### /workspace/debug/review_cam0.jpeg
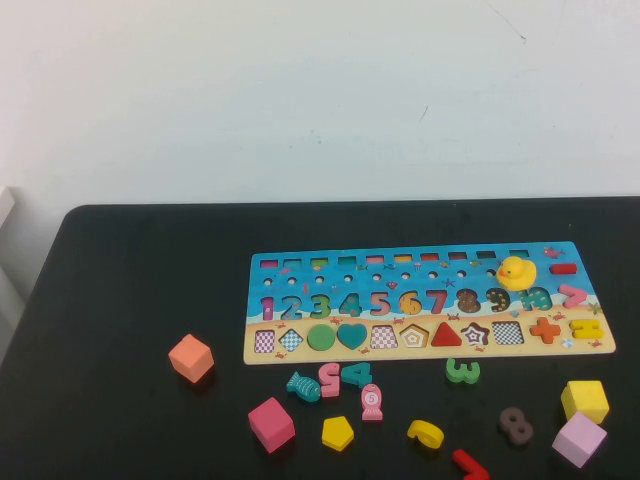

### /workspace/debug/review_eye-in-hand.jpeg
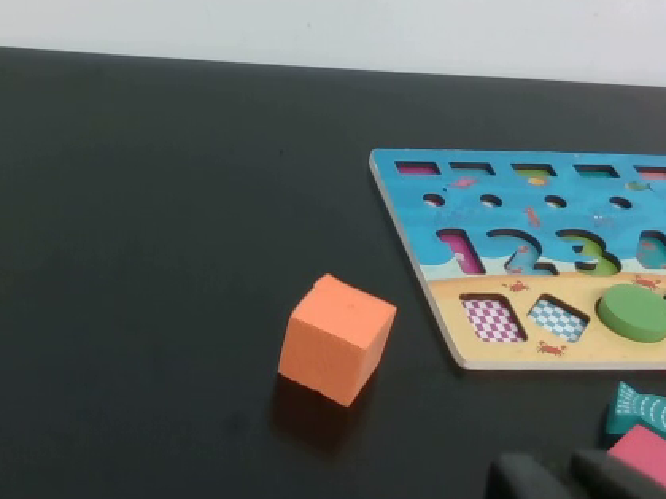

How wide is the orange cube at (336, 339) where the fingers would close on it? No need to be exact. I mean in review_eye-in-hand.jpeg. It's about 4 cm across.
